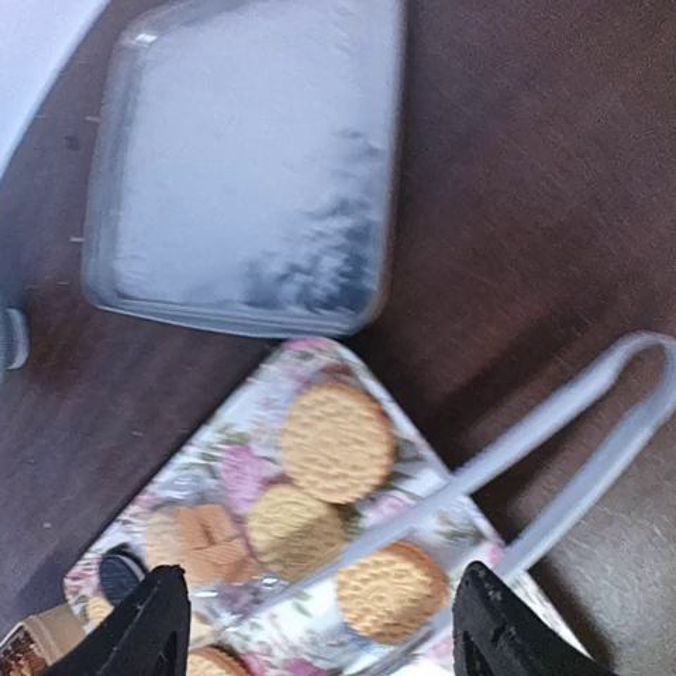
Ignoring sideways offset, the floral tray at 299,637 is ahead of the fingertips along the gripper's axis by 6.4 cm.
